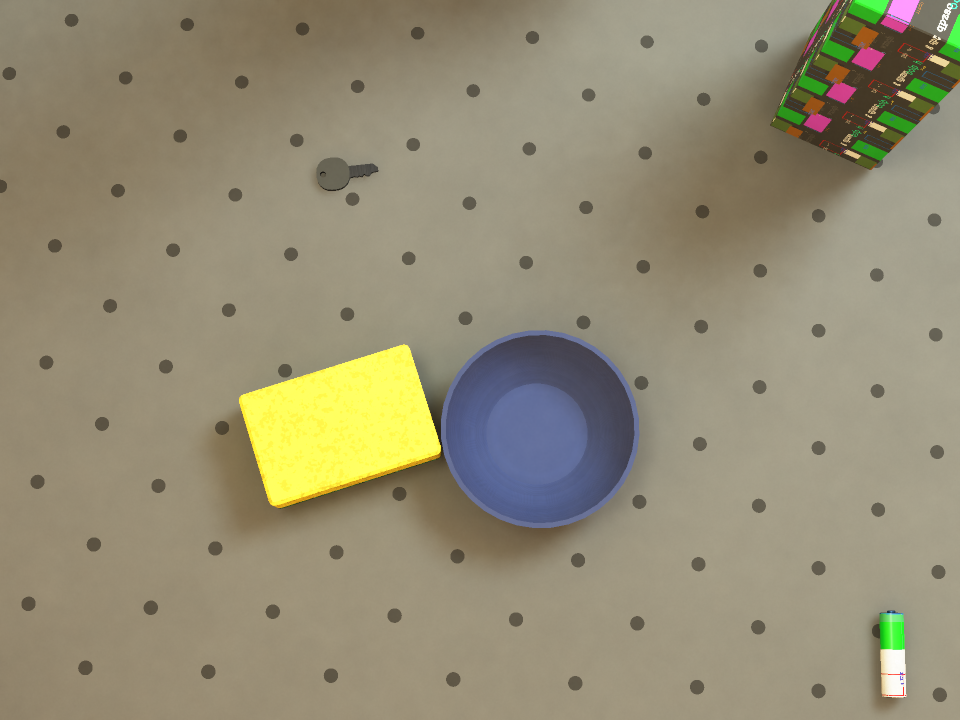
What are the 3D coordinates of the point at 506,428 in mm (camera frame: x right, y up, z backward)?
(16, -42, -958)

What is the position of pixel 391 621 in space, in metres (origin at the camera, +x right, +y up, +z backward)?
(-0.054, -0.159, -0.943)

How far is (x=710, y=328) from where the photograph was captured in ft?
3.194

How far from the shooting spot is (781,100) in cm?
98.9

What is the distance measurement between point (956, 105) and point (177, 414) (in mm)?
532

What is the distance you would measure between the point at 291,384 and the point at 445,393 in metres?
0.099

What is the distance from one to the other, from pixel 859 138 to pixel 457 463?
1.034 ft

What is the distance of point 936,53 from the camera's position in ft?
2.619

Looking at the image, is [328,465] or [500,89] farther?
[500,89]

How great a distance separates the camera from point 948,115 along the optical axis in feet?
3.270

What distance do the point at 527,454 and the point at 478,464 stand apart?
3.2 cm

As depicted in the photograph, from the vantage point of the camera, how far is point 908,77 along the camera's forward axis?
83.9 centimetres

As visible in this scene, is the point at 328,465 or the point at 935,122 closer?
the point at 328,465

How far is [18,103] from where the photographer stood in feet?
3.235

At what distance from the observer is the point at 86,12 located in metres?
0.996

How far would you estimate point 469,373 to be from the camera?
934 millimetres

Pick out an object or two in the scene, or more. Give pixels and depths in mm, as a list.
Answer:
- key [340, 173]: 980 mm
- battery [892, 654]: 932 mm
